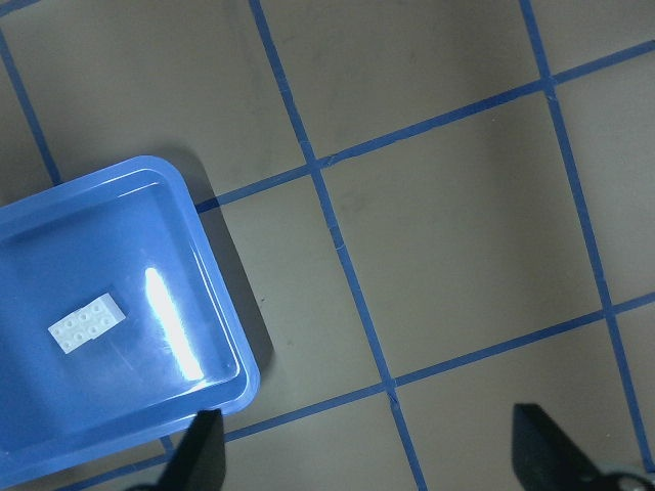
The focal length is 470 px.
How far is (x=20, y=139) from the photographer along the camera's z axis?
0.465 meters

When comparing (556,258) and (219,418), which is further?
(556,258)

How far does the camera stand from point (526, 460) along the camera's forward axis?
0.135 m

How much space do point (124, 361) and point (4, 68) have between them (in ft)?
1.029

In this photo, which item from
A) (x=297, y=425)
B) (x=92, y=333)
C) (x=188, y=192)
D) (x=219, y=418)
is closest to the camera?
(x=219, y=418)

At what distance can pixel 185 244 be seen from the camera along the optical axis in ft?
1.567

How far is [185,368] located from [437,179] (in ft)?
1.067

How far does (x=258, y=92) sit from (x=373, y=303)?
0.239 metres

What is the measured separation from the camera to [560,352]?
496 mm

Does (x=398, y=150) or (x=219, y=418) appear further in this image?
(x=398, y=150)

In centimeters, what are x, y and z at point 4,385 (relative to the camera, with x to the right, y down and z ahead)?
(-35.2, 15.3, 50.2)

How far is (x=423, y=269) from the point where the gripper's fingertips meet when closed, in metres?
0.335

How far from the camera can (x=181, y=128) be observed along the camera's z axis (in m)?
0.463

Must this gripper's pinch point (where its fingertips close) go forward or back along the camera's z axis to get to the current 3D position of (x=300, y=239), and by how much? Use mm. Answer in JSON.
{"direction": "forward", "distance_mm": 319}

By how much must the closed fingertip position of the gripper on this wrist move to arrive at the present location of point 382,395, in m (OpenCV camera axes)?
(0.041, 0.103, 0.344)

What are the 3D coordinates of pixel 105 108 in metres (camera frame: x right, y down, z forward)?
(-0.222, -0.130, 0.461)

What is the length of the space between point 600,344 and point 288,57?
17.01 inches

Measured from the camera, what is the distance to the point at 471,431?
51.0 centimetres

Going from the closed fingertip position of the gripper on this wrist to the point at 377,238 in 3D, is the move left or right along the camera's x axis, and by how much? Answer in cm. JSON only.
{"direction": "right", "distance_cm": 3.3}

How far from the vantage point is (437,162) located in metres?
0.467

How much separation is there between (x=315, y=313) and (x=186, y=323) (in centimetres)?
13.4

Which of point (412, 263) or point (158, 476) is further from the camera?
point (158, 476)

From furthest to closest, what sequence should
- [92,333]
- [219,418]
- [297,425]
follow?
[297,425]
[92,333]
[219,418]

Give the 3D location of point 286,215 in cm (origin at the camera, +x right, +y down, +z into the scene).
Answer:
(-4.8, -2.7, 47.5)

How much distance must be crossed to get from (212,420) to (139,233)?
38.2 cm

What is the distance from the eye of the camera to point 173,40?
451mm

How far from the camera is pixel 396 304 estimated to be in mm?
489
